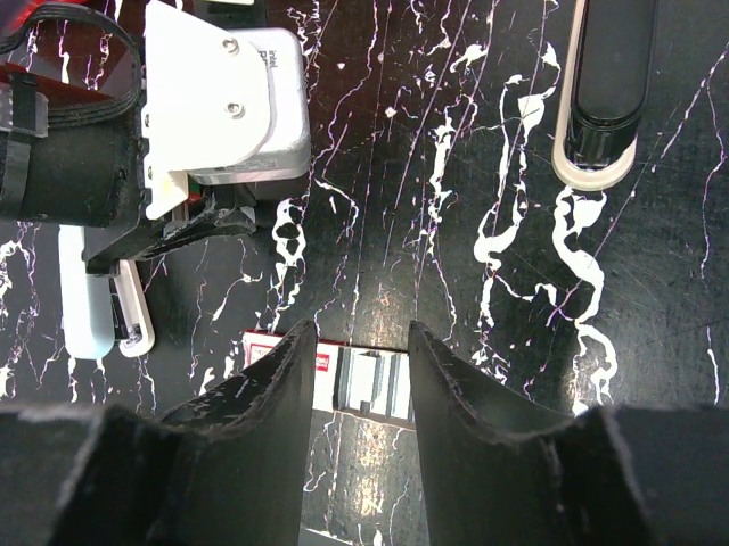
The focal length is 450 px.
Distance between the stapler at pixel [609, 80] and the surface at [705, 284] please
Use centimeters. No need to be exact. A string stretched from the stapler at pixel [609, 80] to the surface at [705, 284] would measure 11 centimeters.
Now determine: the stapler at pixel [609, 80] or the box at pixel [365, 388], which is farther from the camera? Comparing the box at pixel [365, 388] and the stapler at pixel [609, 80], the more distant object is the box.
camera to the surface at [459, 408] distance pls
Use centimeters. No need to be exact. The estimated depth of the surface at [459, 408] from the camera is 8 centimeters.
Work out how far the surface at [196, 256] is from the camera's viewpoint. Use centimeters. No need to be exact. From the lens, the surface at [196, 256] is about 32 centimeters away.
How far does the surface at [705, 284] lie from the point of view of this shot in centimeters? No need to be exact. Relative to the camera, the surface at [705, 284] sits at a depth of 20 centimeters.
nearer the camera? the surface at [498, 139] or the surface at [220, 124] Measured from the camera, the closer of the surface at [498, 139] and the surface at [220, 124] is the surface at [220, 124].
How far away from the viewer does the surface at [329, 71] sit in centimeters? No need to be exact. The surface at [329, 71] lies at roughly 28 centimeters from the camera.
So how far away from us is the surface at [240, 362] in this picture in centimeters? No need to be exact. Measured from the camera, the surface at [240, 362] is 30 centimeters away.
